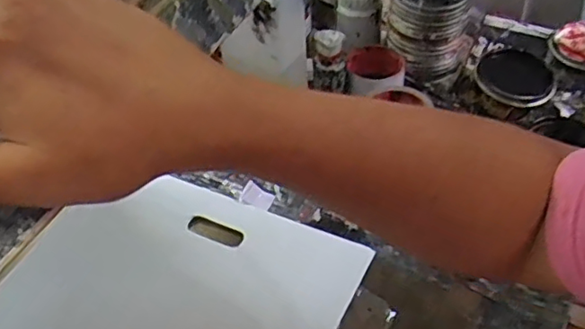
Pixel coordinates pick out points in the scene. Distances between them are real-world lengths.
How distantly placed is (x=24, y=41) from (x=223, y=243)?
468 millimetres

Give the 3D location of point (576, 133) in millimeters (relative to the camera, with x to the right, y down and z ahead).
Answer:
(394, -43, 812)

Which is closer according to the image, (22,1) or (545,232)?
(22,1)

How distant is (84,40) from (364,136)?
0.135m

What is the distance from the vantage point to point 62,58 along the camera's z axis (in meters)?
0.223

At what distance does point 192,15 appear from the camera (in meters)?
0.318

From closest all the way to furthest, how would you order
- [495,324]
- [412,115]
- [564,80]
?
1. [412,115]
2. [495,324]
3. [564,80]

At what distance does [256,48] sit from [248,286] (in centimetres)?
27.9

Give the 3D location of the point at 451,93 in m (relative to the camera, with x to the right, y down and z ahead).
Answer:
(0.223, -0.099, 0.824)

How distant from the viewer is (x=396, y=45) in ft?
2.696

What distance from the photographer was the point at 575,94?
2.732 ft

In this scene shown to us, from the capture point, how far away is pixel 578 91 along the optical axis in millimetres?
840

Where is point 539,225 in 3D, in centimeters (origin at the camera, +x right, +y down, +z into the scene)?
(14.0, 3.4, 33.1)

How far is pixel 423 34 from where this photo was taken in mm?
778

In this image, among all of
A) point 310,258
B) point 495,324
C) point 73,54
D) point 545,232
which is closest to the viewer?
point 73,54

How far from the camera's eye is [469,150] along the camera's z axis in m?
0.302

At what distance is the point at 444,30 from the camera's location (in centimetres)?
78.5

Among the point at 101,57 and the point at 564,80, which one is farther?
the point at 564,80

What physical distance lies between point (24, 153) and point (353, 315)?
0.459 m

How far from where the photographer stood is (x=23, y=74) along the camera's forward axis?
0.219 meters

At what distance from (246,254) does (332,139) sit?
394mm

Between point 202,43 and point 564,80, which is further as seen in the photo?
point 564,80

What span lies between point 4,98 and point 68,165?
0.033 meters
